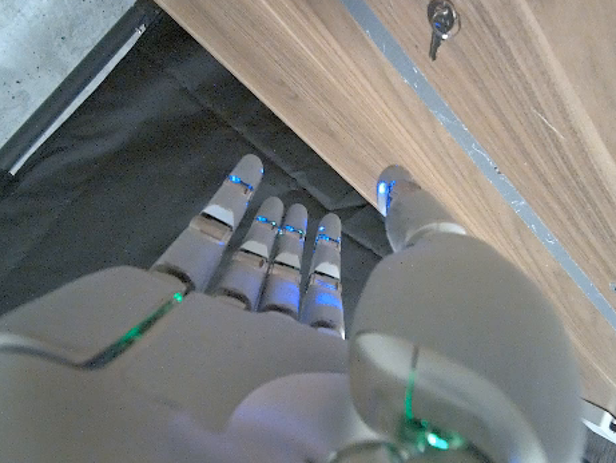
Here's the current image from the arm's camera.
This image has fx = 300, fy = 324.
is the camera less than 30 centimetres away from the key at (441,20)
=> yep
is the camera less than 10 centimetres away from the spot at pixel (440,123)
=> nope
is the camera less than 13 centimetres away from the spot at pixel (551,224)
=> nope
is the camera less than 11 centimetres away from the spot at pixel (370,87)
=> nope
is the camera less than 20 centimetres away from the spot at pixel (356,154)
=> nope
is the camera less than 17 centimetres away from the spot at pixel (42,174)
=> nope
